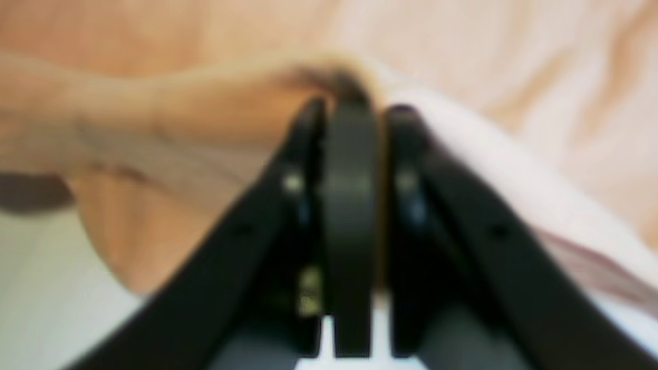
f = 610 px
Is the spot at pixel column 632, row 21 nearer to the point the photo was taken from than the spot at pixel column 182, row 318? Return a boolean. false
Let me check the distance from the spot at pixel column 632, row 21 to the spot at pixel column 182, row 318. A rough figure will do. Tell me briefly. ~20 centimetres
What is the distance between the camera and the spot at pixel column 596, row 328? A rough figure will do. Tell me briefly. It's about 6 centimetres away.
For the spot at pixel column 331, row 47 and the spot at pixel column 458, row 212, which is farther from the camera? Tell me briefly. Probably the spot at pixel column 331, row 47.
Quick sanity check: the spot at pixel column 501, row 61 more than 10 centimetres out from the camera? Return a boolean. true
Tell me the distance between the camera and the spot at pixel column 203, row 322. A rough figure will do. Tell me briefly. Maybe 7 centimetres.
